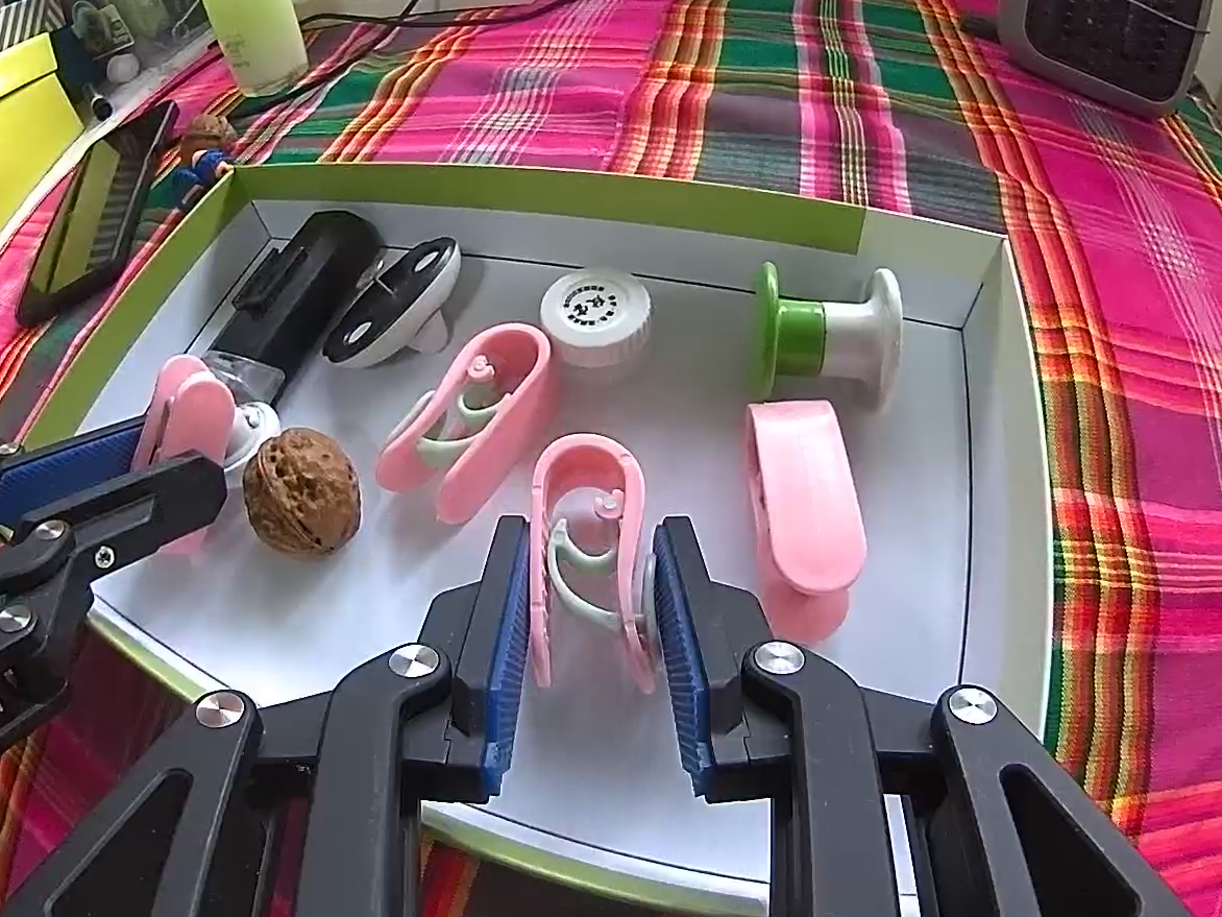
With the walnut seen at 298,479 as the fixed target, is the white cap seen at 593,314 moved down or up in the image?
down
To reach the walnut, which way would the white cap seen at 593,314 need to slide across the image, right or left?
left
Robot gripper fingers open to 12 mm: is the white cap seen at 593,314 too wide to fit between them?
yes
